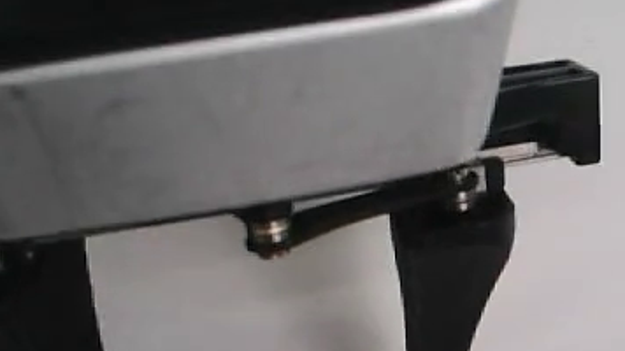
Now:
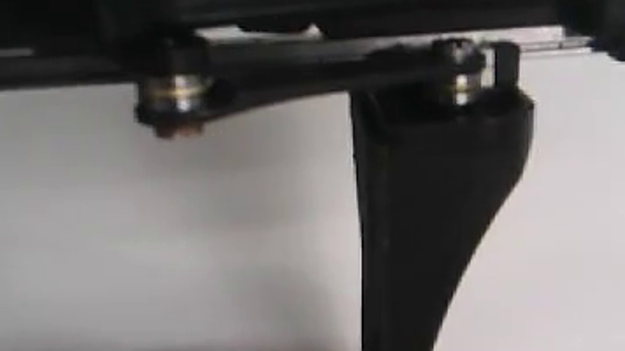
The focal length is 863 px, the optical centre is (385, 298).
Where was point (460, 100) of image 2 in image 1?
[463, 208]
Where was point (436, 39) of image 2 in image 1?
[443, 169]
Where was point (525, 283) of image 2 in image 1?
[540, 318]
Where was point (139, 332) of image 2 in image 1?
out of view
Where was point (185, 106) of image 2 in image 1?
[277, 239]
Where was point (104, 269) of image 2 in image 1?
[208, 332]
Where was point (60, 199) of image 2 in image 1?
[169, 279]
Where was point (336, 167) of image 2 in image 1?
[381, 235]
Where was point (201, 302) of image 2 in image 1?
out of view
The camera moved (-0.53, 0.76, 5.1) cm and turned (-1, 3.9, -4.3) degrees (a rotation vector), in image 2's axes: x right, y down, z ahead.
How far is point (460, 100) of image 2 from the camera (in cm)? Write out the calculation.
Match in image 1: (463, 208)
Lens distortion: small
With the camera's turn undone = (463, 208) rotated by (1, -3.9, 4.3) degrees = (411, 197)
Parallax in y = 197 − 100 = 97 px
Pixels from centre = 197 − 298 = -101 px
Depth = (focal length × move down − pixels from centre × move ahead) / parallax = (863 × 0.76 − (-101) × 5.1) / 97 = (655.88 − (-515.1)) / 97 = 1170.98 / 97 = 12.1 cm
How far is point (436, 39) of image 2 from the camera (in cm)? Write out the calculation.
Match in image 1: (443, 169)
Lens distortion: small
With the camera's turn undone = (443, 169) rotated by (1, -3.9, 4.3) degrees = (394, 156)
Parallax in y = 156 − 39 = 117 px
Pixels from centre = 156 − 298 = -142 px
Depth = (focal length × move down − pixels from centre × move ahead) / parallax = (863 × 0.76 − (-142) × 5.1) / 117 = (655.88 − (-724.2)) / 117 = 1380.08 / 117 = 11.8 cm
